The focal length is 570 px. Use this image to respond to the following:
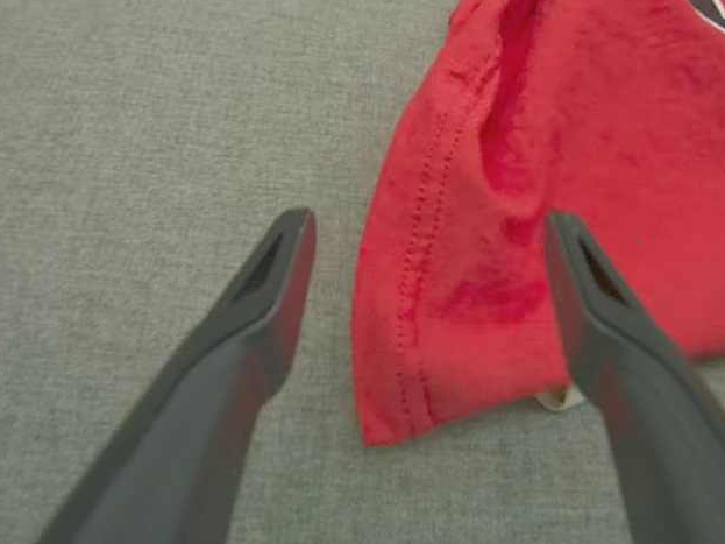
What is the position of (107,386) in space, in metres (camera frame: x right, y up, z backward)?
(-0.061, -0.027, -0.146)

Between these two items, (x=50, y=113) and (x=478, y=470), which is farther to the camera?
(x=50, y=113)

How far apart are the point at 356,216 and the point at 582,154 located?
7.3cm

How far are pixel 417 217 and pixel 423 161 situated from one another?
0.015 meters

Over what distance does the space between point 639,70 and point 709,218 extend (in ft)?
0.178

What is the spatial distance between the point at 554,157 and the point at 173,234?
0.112 metres

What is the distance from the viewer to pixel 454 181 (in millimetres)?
137

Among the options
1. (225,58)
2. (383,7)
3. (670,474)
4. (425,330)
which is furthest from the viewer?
(383,7)

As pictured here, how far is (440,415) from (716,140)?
14.1cm

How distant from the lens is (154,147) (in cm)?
17.9

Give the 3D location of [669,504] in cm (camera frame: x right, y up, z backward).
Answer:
(3.3, -2.5, -6.1)

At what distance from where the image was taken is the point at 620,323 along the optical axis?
77mm

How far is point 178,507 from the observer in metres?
0.067

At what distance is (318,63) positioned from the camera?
0.676 feet

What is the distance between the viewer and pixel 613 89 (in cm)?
17.2

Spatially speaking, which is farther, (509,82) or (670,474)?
(509,82)

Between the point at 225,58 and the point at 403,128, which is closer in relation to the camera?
the point at 403,128

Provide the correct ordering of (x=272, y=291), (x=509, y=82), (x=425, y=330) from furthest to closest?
(x=509, y=82)
(x=425, y=330)
(x=272, y=291)

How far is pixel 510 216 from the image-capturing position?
0.454ft

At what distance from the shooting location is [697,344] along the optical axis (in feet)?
0.498

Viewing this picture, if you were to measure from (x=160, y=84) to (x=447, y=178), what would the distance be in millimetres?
113

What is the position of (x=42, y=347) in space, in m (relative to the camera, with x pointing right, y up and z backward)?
(-0.078, -0.018, -0.149)

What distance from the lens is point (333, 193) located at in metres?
0.177
